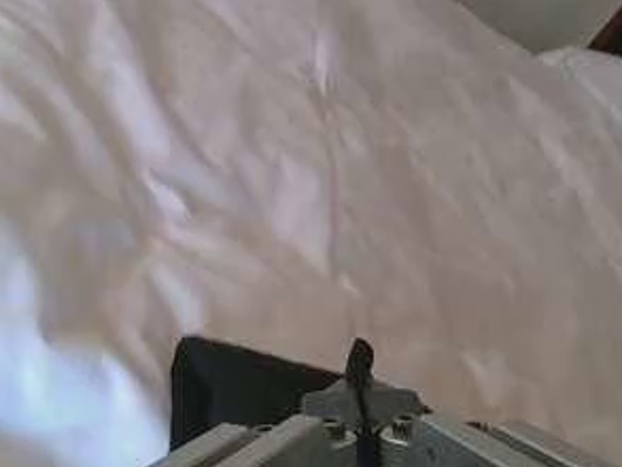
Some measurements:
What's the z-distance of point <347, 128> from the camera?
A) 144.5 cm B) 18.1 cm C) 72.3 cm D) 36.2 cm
C
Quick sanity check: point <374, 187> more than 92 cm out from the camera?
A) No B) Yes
A
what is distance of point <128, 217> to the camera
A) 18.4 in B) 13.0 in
A
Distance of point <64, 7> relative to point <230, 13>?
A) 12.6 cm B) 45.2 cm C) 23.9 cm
C
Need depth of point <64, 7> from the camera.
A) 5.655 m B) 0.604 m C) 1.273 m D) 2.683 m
B
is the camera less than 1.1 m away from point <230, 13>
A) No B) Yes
B
